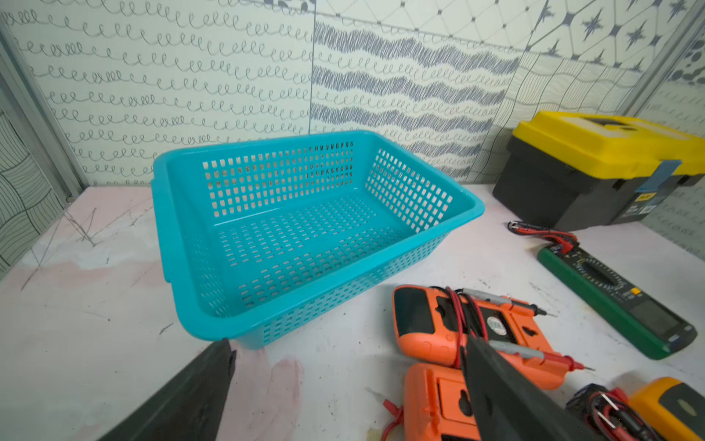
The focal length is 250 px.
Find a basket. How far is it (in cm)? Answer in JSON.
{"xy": [290, 221], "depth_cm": 40.0}
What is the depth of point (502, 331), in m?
0.262
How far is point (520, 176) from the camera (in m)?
0.499
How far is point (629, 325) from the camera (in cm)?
32.1
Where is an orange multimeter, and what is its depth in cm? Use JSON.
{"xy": [439, 417], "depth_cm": 18.4}
